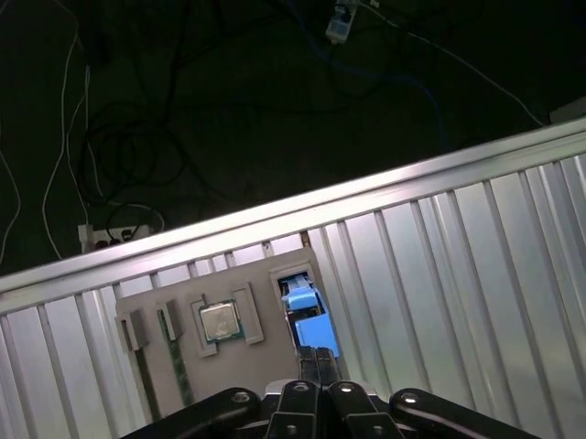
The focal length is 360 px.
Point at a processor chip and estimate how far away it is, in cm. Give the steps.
Pixel: (221, 320)
Edge pixels: (216, 304), (225, 339)
Size in pixels = sqrt((225 - 216)^2 + (339 - 304)^2) = 36 px
Real size ≈ 3.6 cm
Depth = focal length * real size / size in pixels = 360 * 3.6 / 36 = 36.0 cm
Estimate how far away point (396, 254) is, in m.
0.373
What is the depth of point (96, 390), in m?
0.364
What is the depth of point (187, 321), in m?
0.358
